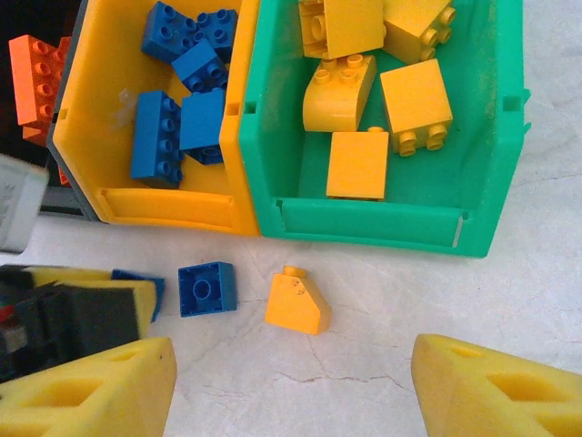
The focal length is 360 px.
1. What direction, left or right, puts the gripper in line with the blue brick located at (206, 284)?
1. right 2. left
2. left
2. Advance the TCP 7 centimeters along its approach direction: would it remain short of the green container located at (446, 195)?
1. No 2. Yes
2. Yes
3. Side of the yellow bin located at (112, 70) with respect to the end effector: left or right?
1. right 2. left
2. left
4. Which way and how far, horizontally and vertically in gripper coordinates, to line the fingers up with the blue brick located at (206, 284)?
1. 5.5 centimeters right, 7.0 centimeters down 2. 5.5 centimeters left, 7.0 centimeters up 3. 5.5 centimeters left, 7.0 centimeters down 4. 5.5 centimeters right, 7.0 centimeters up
3. 5.5 centimeters left, 7.0 centimeters down
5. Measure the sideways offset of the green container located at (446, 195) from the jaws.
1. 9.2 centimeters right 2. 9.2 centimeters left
1. 9.2 centimeters right
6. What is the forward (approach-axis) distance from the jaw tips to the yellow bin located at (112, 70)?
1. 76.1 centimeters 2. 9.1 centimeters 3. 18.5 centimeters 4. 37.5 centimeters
3. 18.5 centimeters
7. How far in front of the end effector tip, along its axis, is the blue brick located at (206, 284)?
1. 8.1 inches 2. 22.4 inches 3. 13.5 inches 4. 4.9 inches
4. 4.9 inches
